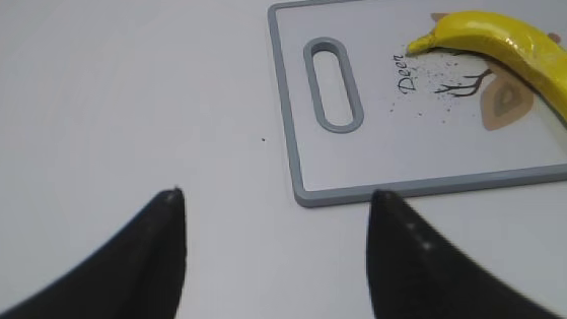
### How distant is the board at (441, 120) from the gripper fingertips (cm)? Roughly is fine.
32 centimetres

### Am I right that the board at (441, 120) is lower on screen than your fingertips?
no

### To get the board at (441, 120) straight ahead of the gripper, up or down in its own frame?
down

